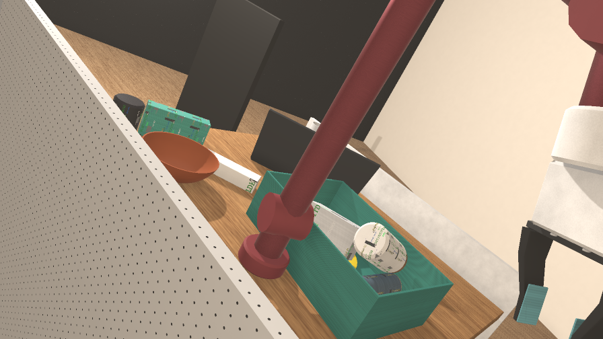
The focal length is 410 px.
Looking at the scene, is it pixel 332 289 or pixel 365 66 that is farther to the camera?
pixel 332 289

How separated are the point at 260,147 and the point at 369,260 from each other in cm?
52.7

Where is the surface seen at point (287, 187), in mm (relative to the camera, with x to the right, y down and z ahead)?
(-25, 32, 723)

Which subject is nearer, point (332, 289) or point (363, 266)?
point (332, 289)

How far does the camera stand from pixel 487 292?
1.17 m

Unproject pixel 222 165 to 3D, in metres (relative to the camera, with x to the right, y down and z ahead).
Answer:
(-0.201, -0.011, 1.032)

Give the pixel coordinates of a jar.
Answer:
[380, 247]

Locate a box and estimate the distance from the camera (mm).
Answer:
(173, 122), 1053 mm

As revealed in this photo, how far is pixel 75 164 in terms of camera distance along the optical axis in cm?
53.2

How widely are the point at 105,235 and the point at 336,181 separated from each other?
26.60 inches

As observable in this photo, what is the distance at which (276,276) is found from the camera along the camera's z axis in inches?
30.28

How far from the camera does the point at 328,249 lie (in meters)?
0.75

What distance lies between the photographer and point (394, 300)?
702 millimetres

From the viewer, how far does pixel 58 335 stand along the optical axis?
0.54 meters

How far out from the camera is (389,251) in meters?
0.79

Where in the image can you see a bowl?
(182, 156)

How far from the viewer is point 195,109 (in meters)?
2.66

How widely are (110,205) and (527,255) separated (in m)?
0.43

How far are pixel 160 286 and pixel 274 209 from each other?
0.34 metres

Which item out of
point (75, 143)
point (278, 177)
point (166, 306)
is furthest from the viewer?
point (278, 177)
